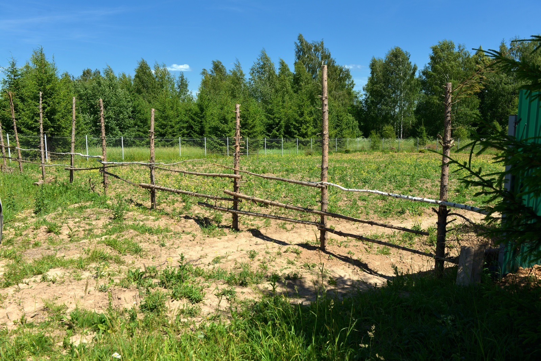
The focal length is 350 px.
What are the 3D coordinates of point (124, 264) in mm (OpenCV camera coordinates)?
(-2291, 1311, 5531)

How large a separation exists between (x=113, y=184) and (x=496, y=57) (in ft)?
37.0

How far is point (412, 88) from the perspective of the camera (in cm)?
4250

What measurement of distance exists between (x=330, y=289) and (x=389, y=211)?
15.7 feet

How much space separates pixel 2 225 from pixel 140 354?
6139mm

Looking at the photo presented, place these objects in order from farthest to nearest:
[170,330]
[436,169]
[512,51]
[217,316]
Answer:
1. [512,51]
2. [436,169]
3. [217,316]
4. [170,330]

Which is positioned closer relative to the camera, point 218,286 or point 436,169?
point 218,286

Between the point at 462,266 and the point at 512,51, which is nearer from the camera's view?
the point at 462,266

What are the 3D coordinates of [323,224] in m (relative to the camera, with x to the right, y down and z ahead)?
(0.96, 0.79, 6.37)

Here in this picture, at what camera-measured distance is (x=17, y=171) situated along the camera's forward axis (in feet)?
44.5

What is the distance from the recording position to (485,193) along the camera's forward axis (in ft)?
9.35

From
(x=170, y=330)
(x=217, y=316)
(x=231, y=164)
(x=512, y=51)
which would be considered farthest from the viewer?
(x=512, y=51)

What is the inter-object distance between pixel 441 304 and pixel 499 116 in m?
42.9

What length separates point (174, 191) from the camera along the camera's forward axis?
8375 mm

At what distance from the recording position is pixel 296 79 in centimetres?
4659

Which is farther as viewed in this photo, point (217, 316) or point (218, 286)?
point (218, 286)

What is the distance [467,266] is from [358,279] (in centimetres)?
144

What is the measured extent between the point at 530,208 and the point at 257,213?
577cm

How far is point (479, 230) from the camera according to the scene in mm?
7359

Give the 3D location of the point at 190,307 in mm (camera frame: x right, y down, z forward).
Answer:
(-916, 1459, 4047)

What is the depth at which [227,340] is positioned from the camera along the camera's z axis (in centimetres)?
306

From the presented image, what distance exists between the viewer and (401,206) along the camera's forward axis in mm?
9227

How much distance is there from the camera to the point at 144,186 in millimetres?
8828
